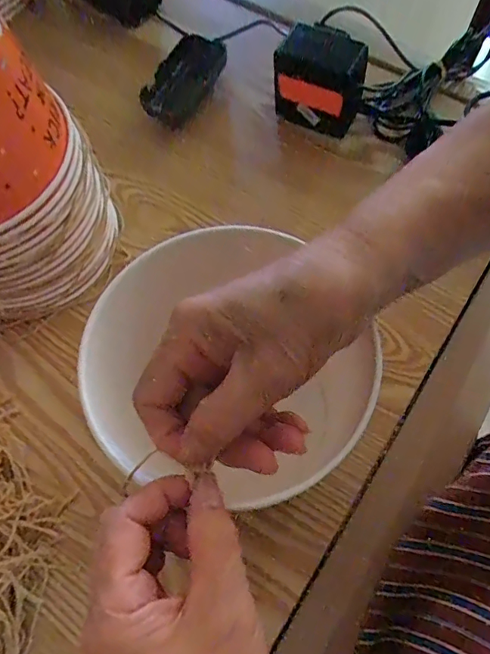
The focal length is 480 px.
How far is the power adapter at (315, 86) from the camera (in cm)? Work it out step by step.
Opposite edges: (320, 24), (321, 134)
Physical span ≈ 10.6 cm
Apparent span = √((321 - 320)² + (134 - 24)²) = 110 px
Depth = focal length · physical span / apparent span = 480 · 10.6 / 110 = 46.3 cm
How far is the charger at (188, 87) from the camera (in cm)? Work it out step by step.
Opposite edges: (218, 39), (157, 119)
Physical span ≈ 10.5 cm
Apparent span = √((218 - 157)² + (119 - 39)²) = 101 px
Depth = focal length · physical span / apparent span = 480 · 10.5 / 101 = 49.9 cm
